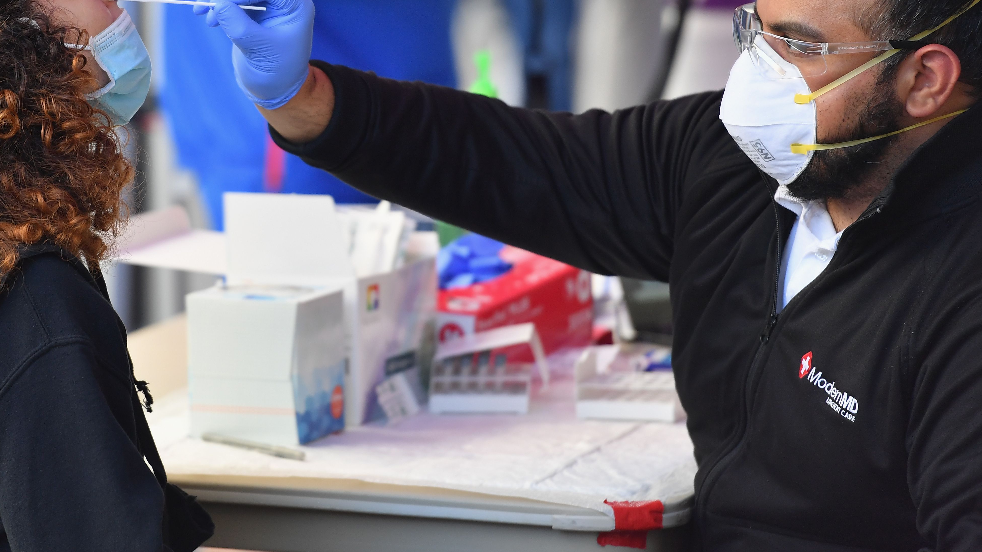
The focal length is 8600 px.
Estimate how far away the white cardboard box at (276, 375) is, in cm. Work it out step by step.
Endpoints: (187, 365), (345, 365)
Physical span ≈ 12.6 cm
Apparent span = 345 − 187 = 158 px
Distance from the camera = focal length × physical span / apparent span = 8600 × 12.6 / 158 = 685.8 cm
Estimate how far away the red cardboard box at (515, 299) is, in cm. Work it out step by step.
Endpoints: (437, 289), (593, 306)
Physical span ≈ 12.8 cm
Apparent span = √((593 − 437)² + (306 − 289)²) = 157 px
Distance from the camera = focal length × physical span / apparent span = 8600 × 12.8 / 157 = 701.1 cm
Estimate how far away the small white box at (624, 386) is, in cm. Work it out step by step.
Endpoints: (575, 379), (675, 384)
Physical span ≈ 8.1 cm
Apparent span = √((675 − 575)² + (384 − 379)²) = 100 px
Distance from the camera = focal length × physical span / apparent span = 8600 × 8.1 / 100 = 696.6 cm
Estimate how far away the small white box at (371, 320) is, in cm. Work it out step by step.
Endpoints: (349, 207), (349, 425)
Physical span ≈ 17.6 cm
Apparent span = 425 − 207 = 218 px
Distance from the camera = focal length × physical span / apparent span = 8600 × 17.6 / 218 = 694.3 cm
